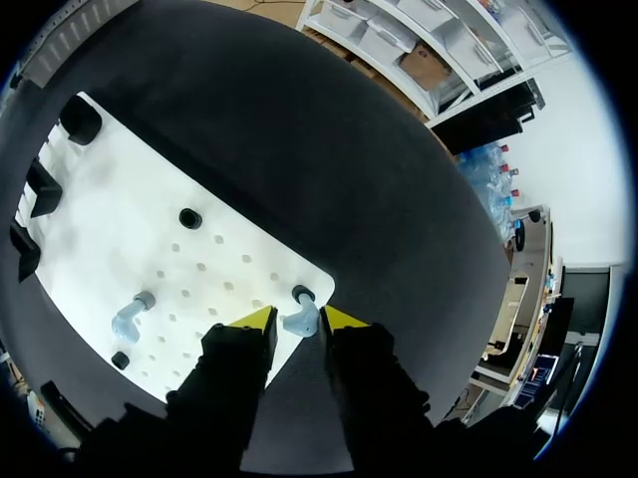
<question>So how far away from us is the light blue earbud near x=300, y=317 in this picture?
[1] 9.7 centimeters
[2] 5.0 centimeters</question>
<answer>[1] 9.7 centimeters</answer>
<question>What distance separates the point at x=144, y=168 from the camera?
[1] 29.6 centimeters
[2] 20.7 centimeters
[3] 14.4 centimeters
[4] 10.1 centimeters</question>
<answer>[4] 10.1 centimeters</answer>
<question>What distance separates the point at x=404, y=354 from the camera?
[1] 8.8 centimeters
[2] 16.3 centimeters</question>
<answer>[2] 16.3 centimeters</answer>
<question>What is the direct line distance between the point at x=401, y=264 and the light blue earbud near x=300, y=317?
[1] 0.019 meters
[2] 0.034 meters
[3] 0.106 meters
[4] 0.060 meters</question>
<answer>[3] 0.106 meters</answer>
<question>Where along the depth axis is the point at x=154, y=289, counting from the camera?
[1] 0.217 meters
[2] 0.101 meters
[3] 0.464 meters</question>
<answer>[2] 0.101 meters</answer>
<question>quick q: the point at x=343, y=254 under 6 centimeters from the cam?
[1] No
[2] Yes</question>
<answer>[1] No</answer>
